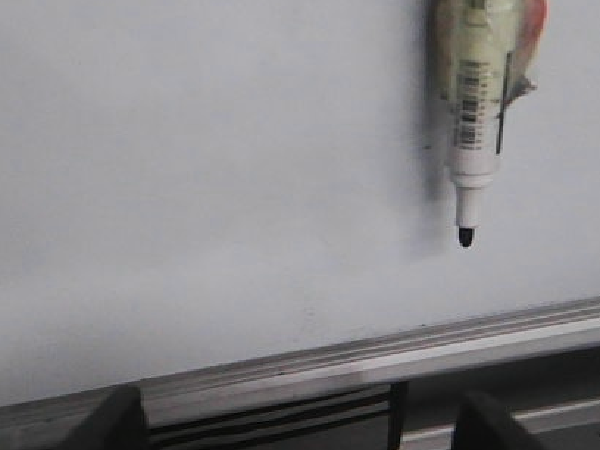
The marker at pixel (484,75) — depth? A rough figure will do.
The marker at pixel (484,75) lies at roughly 7 inches from the camera.
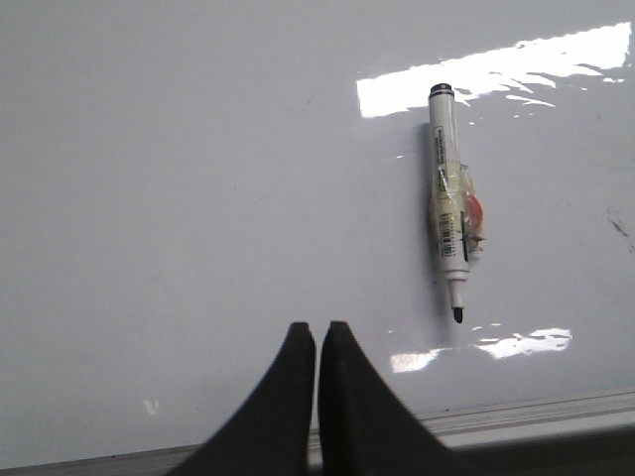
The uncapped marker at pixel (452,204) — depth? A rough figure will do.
The uncapped marker at pixel (452,204) lies at roughly 10 inches from the camera.
